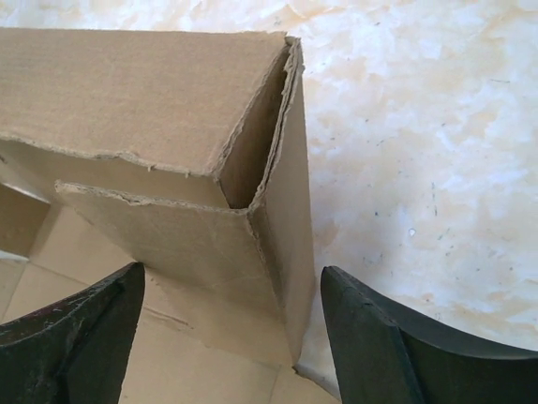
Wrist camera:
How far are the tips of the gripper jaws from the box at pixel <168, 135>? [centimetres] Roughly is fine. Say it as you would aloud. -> seven centimetres
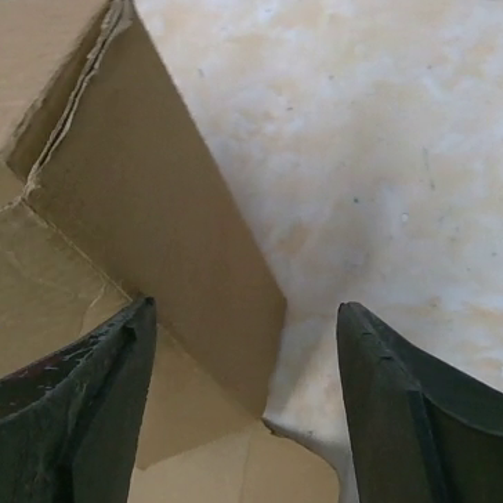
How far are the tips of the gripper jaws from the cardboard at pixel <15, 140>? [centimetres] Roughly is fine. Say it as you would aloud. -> seven centimetres
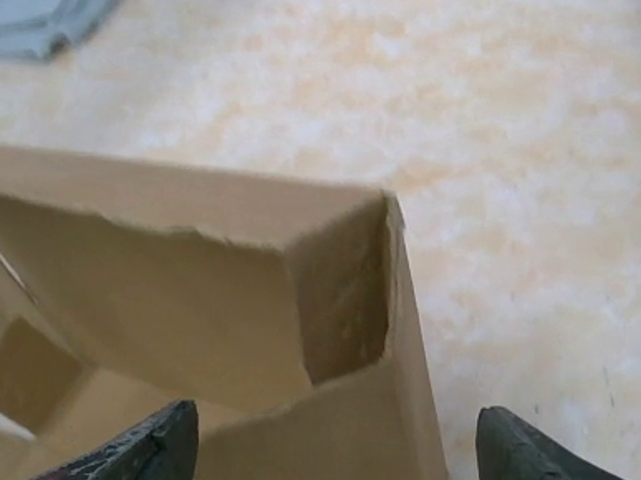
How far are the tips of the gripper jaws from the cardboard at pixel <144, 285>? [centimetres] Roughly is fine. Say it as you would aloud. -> nineteen centimetres
